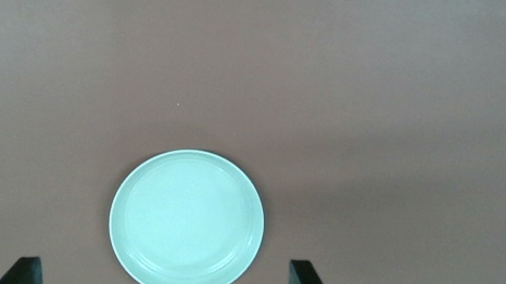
Q1. How far must you still advance to be level with the plate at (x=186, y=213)?
A1. ~0.383 m

